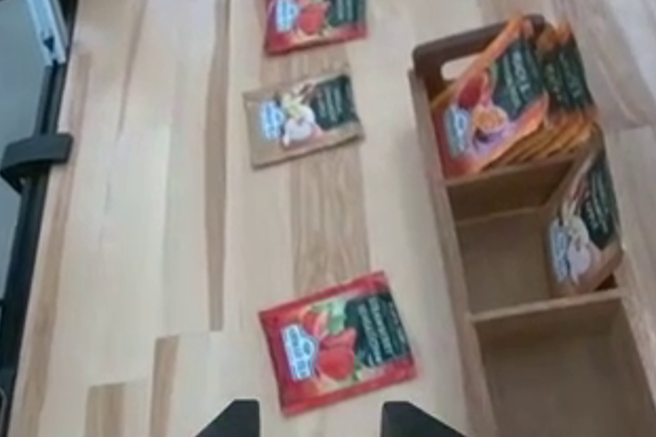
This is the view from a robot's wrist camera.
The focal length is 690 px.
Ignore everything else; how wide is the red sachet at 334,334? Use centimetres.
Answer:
~7.4 cm.
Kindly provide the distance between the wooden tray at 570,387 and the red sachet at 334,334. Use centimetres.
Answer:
~12.2 cm.
